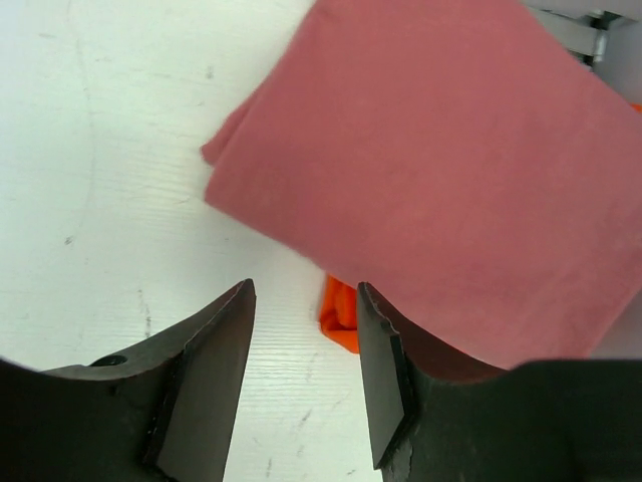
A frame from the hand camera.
**Question:** dusty rose-red t-shirt visible? Answer yes or no.
**Answer:** Yes

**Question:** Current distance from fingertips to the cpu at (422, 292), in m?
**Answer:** Not found

**Question:** how far to the bright orange-red t-shirt from the fingertips
Report lengths in m.
**Answer:** 0.112 m

